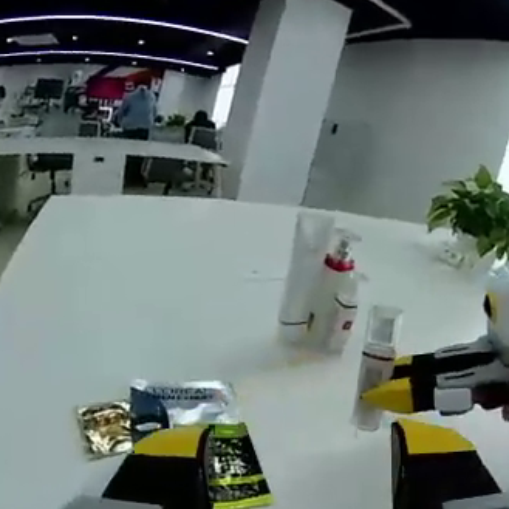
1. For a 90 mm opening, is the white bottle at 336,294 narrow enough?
Yes.
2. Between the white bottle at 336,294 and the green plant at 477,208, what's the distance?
That's roughly 812 mm.
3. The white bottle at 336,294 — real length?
It comes to about 168 mm.
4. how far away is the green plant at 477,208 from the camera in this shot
It's 970 mm away.
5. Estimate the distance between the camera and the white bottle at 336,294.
Depth: 433 mm.
